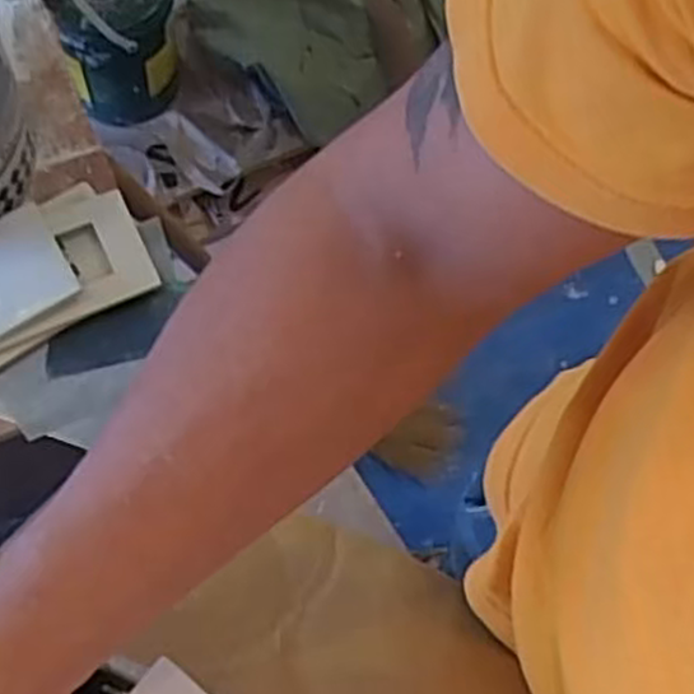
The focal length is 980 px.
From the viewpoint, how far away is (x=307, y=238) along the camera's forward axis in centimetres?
35.7

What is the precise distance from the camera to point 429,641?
0.56m

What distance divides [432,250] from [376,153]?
3.9 cm

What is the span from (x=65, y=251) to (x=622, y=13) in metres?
0.43

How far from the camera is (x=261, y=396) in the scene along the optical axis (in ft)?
1.18

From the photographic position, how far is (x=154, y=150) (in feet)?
4.43

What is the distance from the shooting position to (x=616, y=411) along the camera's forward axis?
0.39 metres

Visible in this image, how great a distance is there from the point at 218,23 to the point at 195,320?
1.01 meters

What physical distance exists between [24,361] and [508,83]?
39.7 cm

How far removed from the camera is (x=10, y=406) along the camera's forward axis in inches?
22.49

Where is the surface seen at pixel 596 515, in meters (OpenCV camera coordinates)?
(0.098, 0.067, 0.384)

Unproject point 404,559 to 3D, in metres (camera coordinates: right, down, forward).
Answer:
(0.036, 0.135, 0.608)

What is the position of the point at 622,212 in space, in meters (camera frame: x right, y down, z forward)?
(0.073, -0.035, 0.268)

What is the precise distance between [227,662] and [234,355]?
0.22 metres

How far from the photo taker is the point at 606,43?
237 millimetres

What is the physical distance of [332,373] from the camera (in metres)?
0.36

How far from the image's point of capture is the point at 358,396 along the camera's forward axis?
1.223 ft
